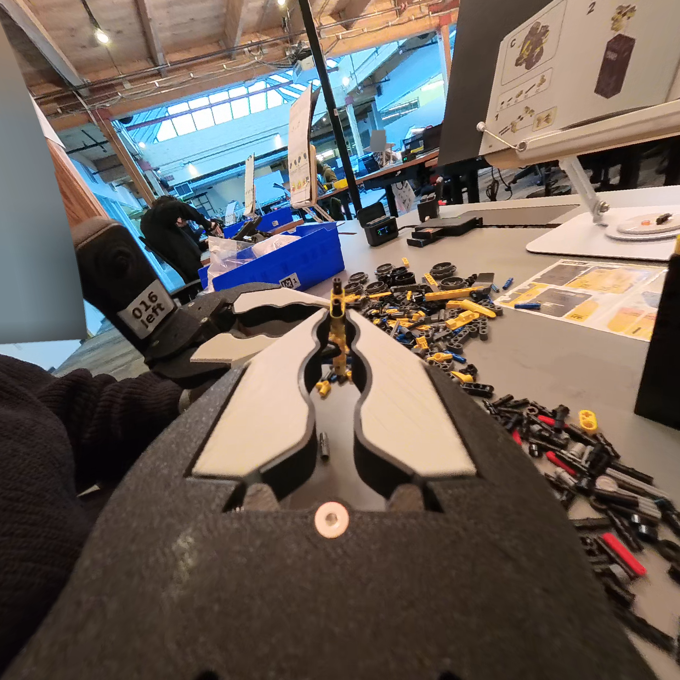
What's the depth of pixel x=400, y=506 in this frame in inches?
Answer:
Approximately 2.3 inches
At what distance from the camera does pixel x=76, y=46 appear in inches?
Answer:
Approximately 149.7 inches
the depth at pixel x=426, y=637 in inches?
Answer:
Approximately 1.6 inches
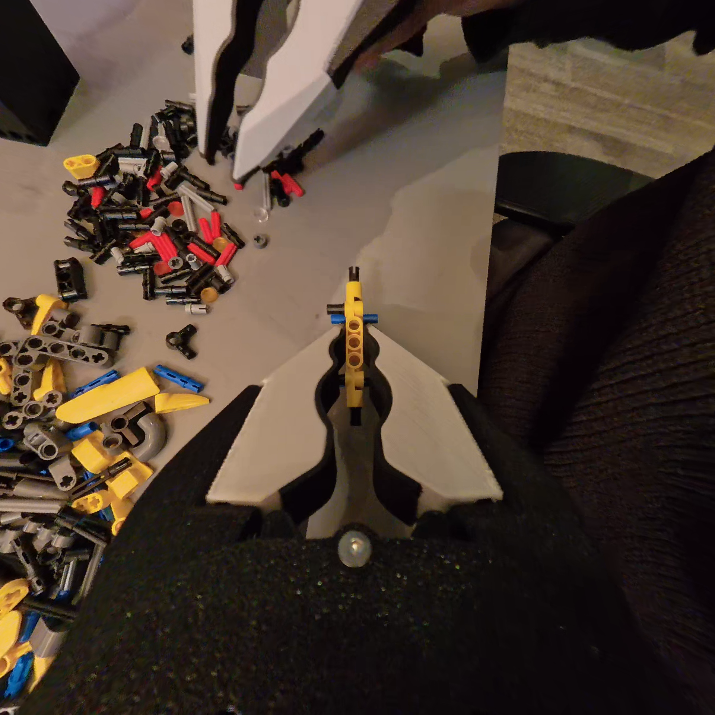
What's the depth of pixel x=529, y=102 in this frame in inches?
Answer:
Approximately 49.5 inches
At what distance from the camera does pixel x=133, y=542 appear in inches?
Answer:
Approximately 2.2 inches
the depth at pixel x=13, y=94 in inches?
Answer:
Approximately 6.0 inches
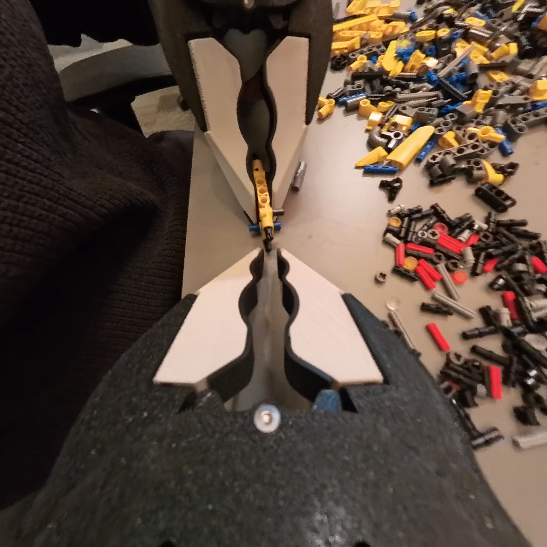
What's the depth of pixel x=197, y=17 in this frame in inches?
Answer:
Approximately 4.5 inches
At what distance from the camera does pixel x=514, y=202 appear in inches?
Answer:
Approximately 5.9 inches
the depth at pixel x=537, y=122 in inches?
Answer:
Approximately 6.6 inches
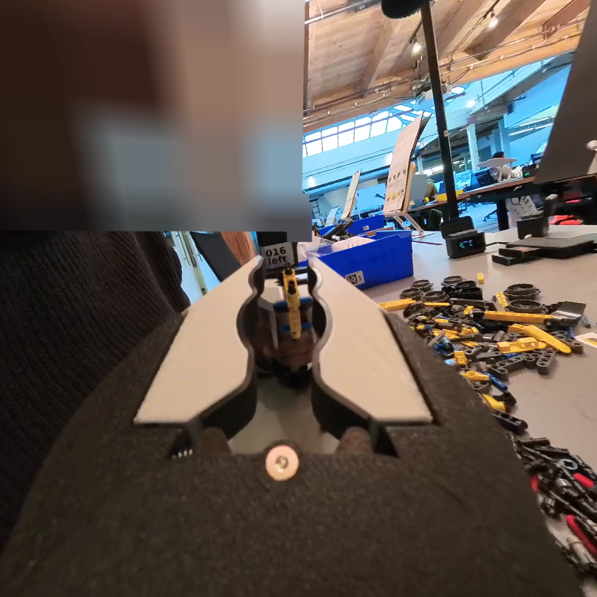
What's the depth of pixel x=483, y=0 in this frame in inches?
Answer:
Approximately 147.0 inches
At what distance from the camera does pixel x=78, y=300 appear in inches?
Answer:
Approximately 7.9 inches
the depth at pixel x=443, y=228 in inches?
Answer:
Approximately 28.4 inches
